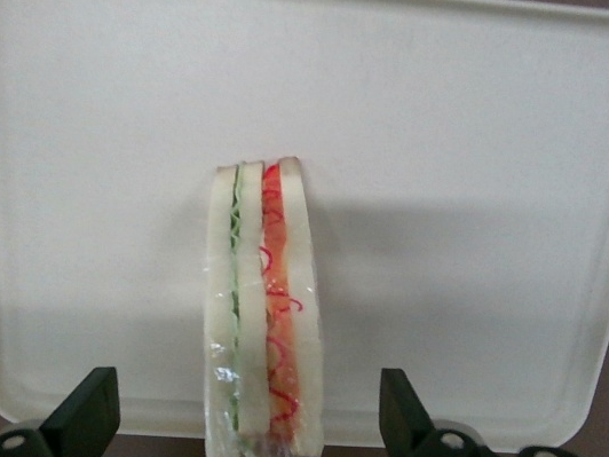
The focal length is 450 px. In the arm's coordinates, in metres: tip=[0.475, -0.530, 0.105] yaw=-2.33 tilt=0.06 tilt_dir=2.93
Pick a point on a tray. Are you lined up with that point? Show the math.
Tray: pixel (467, 132)
Where the gripper would land: (253, 362)
Offset right in the image ≈ 0.118 m
Offset up in the image ≈ 0.087 m
Image right, in the arm's axes = (cos(yaw), sin(yaw)) = (cos(-2.33), sin(-2.33)) = (-0.688, -0.725)
Image up, in the arm's axes = (-sin(yaw), cos(yaw)) = (0.725, -0.688)
Move = offset right × image right + offset up × image up = 0.118 × (-0.688, -0.725) + 0.087 × (0.725, -0.688) = (-0.018, -0.145) m
New position = tip + move = (0.475, -0.530) + (-0.018, -0.145) = (0.457, -0.675) m
Length of the move = √((-0.018)² + (-0.145)²) = 0.146 m
Lined up (within 0.02 m)? 0.146 ≥ 0.02, so no
